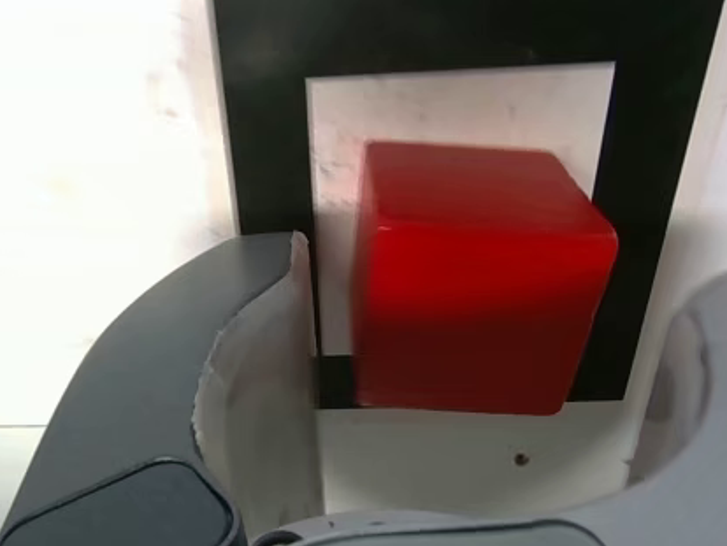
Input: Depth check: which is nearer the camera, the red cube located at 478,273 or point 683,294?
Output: the red cube located at 478,273
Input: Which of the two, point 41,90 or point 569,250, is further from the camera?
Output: point 41,90
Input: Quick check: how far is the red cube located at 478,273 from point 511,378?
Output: about 2.3 cm
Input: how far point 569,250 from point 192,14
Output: about 8.3 cm
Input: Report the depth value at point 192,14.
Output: about 13.2 cm
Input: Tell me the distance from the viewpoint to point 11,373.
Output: about 17.4 cm
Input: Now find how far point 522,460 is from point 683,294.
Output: about 6.4 cm
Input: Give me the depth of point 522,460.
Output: about 19.9 cm
